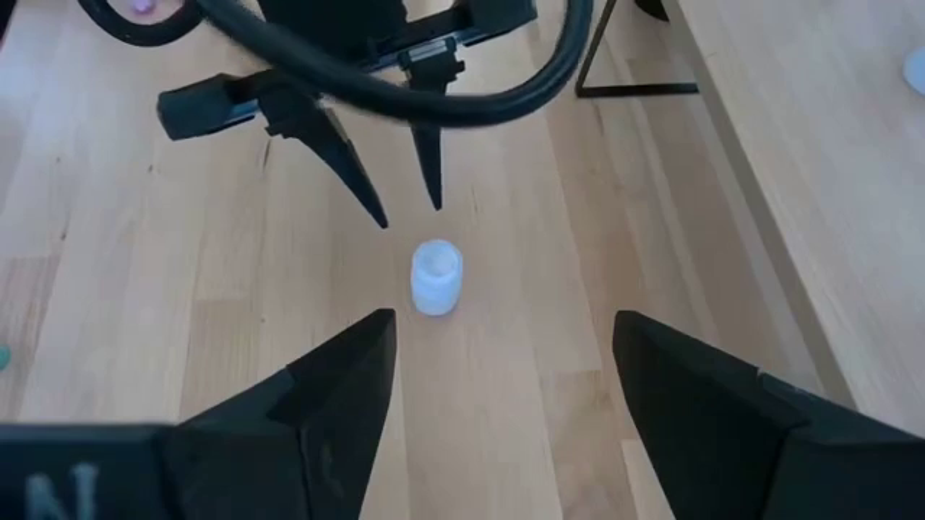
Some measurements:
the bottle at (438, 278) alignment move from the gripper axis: Left by 27 mm, then down by 57 mm.
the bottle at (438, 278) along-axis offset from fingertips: 166 mm.
